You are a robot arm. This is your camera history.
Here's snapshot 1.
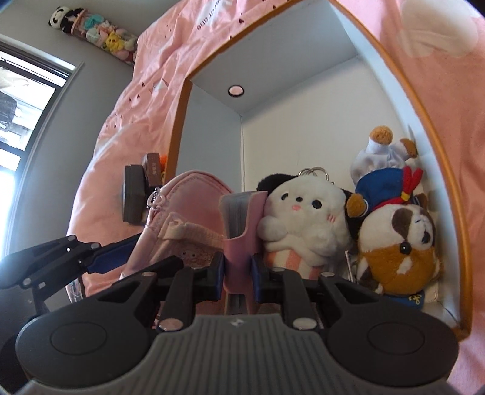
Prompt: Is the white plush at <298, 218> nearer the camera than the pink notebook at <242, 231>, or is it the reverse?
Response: the pink notebook

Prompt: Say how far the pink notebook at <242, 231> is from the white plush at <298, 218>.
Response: 0.05 meters

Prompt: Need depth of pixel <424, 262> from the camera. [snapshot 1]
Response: 0.10 meters

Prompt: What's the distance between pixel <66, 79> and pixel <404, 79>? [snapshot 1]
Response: 2.12 meters

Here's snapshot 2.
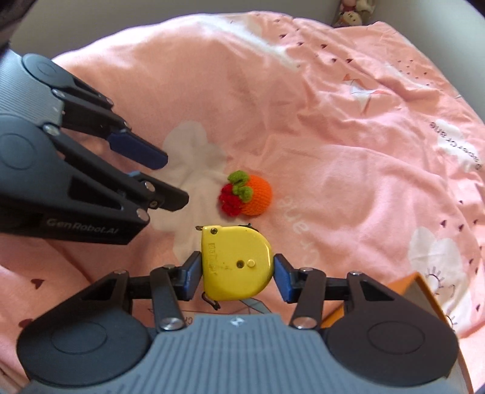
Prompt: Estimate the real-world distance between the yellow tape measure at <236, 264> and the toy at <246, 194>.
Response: 0.09 meters

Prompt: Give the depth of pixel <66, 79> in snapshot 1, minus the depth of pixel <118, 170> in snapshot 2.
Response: 1.15 meters

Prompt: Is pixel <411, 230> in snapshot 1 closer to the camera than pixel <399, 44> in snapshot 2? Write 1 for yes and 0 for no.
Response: 1

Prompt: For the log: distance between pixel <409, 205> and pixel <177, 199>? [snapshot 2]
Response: 0.29 meters

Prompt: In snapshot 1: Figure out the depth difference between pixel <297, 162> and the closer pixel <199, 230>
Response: 0.09 meters

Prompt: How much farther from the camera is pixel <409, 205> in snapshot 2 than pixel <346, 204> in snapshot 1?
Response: 0.09 meters

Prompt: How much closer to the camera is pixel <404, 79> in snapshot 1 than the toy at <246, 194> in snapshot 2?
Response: 0.13 meters

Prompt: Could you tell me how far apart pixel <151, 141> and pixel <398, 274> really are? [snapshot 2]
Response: 0.31 meters

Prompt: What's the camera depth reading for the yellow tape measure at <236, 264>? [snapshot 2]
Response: 0.14 meters

